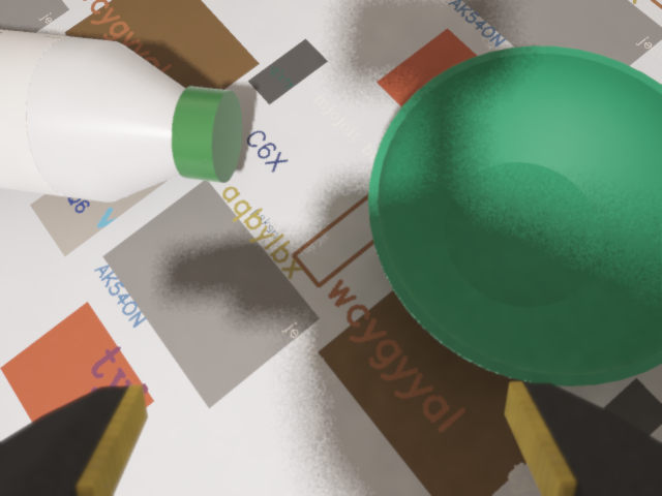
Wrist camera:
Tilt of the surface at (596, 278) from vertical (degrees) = 58°
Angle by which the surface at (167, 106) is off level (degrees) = 28°
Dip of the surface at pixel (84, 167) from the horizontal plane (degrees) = 64°
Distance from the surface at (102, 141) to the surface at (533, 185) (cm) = 14.2 cm
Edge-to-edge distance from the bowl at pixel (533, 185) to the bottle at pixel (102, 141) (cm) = 4.9 cm
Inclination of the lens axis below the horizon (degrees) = 73°
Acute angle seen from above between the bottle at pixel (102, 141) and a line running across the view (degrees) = 9°
